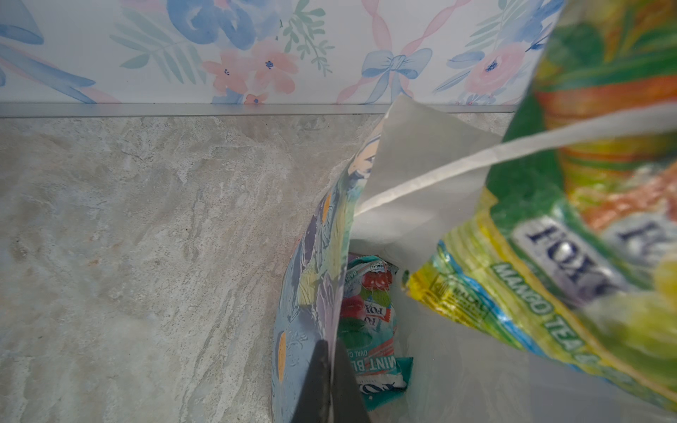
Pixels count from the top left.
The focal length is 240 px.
| point (485, 106) depth (from camera) | 63 cm |
| point (236, 110) depth (from camera) | 41 cm |
| point (598, 14) depth (from camera) | 5 cm |
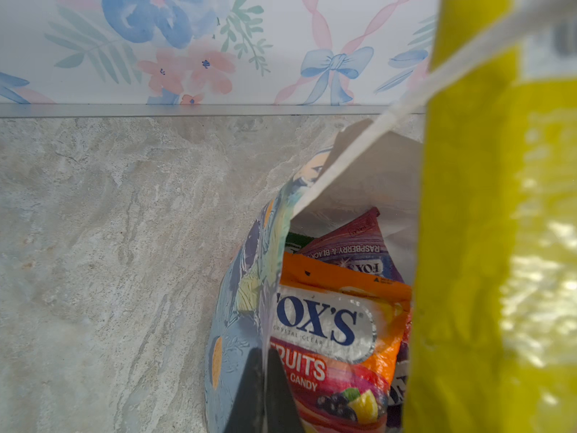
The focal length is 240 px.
| point (83, 333) depth (from camera) | 25 cm |
| point (36, 202) depth (from camera) | 28 cm |
| point (270, 78) depth (from camera) | 44 cm |
